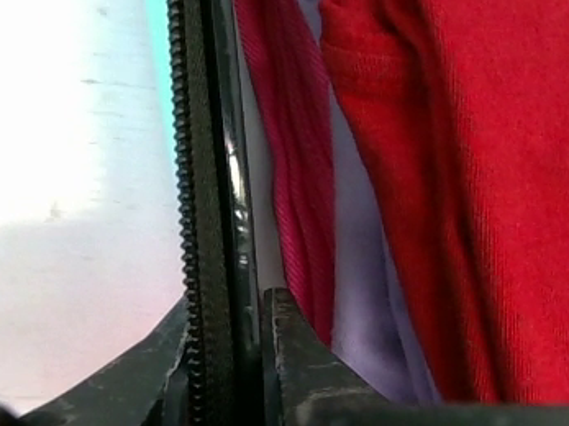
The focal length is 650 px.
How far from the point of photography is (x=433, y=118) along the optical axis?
0.128m

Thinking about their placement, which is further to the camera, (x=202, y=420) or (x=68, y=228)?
(x=68, y=228)

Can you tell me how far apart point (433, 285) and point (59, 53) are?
5.29 inches

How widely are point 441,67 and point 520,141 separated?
0.022 metres

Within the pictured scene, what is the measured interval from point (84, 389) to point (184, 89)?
4.6 centimetres

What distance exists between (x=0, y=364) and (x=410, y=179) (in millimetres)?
135

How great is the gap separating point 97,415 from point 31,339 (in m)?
0.130

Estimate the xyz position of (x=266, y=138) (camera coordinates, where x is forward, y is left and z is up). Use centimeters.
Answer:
(16.6, 0.5, 1.9)

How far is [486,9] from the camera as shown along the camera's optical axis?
0.422 feet

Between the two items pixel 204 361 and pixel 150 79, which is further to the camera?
pixel 150 79

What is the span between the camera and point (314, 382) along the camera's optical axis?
0.089 m

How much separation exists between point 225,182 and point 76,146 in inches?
4.47

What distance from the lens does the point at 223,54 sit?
102mm

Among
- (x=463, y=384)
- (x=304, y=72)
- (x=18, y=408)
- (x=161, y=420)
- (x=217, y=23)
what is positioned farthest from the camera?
(x=18, y=408)

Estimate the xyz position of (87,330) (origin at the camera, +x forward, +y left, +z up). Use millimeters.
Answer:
(198, 61, -37)

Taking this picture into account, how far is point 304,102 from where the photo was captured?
159 mm

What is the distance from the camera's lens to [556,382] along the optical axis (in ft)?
0.407

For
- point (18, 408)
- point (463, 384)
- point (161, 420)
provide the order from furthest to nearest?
point (18, 408), point (463, 384), point (161, 420)

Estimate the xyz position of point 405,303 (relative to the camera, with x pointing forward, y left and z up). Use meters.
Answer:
(0.140, -0.026, -0.020)

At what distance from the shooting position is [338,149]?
0.151 meters

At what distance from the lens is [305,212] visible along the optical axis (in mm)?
163

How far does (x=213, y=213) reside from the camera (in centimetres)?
9.8

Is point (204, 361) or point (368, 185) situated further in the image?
point (368, 185)
